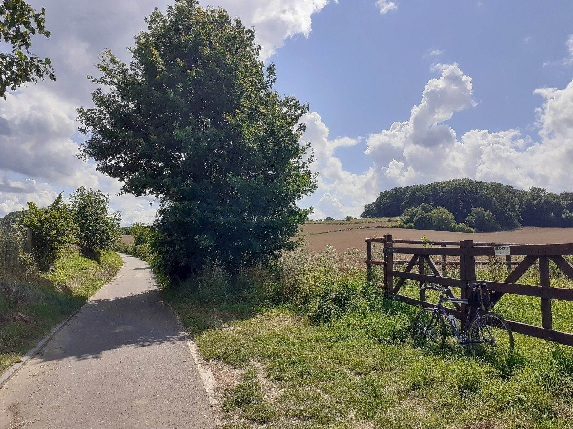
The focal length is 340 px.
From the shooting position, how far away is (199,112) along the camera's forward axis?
14008mm

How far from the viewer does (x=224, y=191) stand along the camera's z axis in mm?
13148

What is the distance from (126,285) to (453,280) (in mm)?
17268

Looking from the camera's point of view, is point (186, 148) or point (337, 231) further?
point (337, 231)

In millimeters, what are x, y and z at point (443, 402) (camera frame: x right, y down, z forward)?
(1704, 2042, 3705)

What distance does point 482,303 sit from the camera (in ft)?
16.5

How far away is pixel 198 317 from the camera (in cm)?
909

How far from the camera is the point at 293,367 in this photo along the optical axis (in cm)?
503

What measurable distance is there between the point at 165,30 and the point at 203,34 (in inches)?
79.4

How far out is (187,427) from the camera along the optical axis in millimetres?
3643

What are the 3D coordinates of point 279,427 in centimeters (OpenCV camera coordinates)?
(-7, 218, 349)

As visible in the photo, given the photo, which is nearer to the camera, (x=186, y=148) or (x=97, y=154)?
(x=186, y=148)

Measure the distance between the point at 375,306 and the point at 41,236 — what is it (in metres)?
11.7

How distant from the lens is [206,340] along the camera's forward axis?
686 cm

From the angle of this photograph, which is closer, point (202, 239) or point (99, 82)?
point (202, 239)

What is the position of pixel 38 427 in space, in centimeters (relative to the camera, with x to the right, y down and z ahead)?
(-274, 235, 375)

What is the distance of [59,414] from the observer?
13.3 ft

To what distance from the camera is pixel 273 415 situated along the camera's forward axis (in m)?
3.72

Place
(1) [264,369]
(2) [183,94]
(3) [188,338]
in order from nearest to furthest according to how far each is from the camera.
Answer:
(1) [264,369]
(3) [188,338]
(2) [183,94]

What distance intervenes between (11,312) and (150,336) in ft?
11.1

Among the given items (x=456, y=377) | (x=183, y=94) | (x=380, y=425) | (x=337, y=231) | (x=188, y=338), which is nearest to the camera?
(x=380, y=425)

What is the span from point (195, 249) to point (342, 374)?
9.72 meters

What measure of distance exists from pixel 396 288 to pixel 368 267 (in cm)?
199
